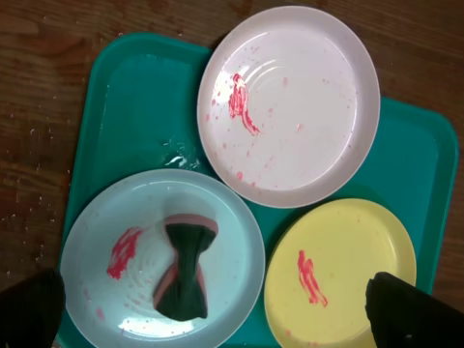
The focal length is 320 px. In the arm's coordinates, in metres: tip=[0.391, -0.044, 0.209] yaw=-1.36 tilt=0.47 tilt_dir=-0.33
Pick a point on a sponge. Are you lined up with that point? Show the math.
Sponge: at (180, 303)
Going straight down, the gripper lands at: (159, 197)
Error right in the picture ≈ 0.017 m
Error up in the picture ≈ -0.093 m
Picture right, in the arm's axes = (cos(yaw), sin(yaw)) = (cos(-1.36), sin(-1.36)) = (0.209, -0.978)
Picture up, in the arm's axes = (-sin(yaw), cos(yaw)) = (0.978, 0.209)
Move = error right × picture right + error up × picture up = 0.017 × (0.209, -0.978) + (-0.093) × (0.978, 0.209) = (-0.087, -0.036) m
New position = tip + move = (0.391, -0.044) + (-0.087, -0.036) = (0.304, -0.080) m
Length of the move = √((-0.087)² + (-0.036)²) = 0.094 m
Lined up (within 0.02 m)? 0.094 ≥ 0.02, so no
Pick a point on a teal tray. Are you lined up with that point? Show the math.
Teal tray: at (139, 131)
Going straight down, the gripper lands at: (159, 197)
Error right in the picture ≈ -0.018 m
Error up in the picture ≈ 0.061 m
Picture right, in the arm's axes = (cos(yaw), sin(yaw)) = (cos(-1.36), sin(-1.36)) = (0.209, -0.978)
Picture up, in the arm's axes = (-sin(yaw), cos(yaw)) = (0.978, 0.209)
Move = error right × picture right + error up × picture up = -0.018 × (0.209, -0.978) + 0.061 × (0.978, 0.209) = (0.056, 0.030) m
New position = tip + move = (0.391, -0.044) + (0.056, 0.030) = (0.447, -0.014) m
Length of the move = √(0.056² + 0.030²) = 0.064 m
Lined up (within 0.02 m)? 0.064 ≥ 0.02, so no
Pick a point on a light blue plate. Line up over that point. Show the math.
Light blue plate: at (115, 317)
Going straight down, the gripper lands at: (159, 197)
Error right in the picture ≈ -0.040 m
Error up in the picture ≈ -0.115 m
Picture right, in the arm's axes = (cos(yaw), sin(yaw)) = (cos(-1.36), sin(-1.36)) = (0.209, -0.978)
Picture up, in the arm's axes = (-sin(yaw), cos(yaw)) = (0.978, 0.209)
Move = error right × picture right + error up × picture up = -0.040 × (0.209, -0.978) + (-0.115) × (0.978, 0.209) = (-0.121, 0.015) m
New position = tip + move = (0.391, -0.044) + (-0.121, 0.015) = (0.270, -0.029) m
Length of the move = √((-0.121)² + 0.015²) = 0.122 m
Lined up to begin with (within 0.02 m)? 0.122 ≥ 0.02, so no
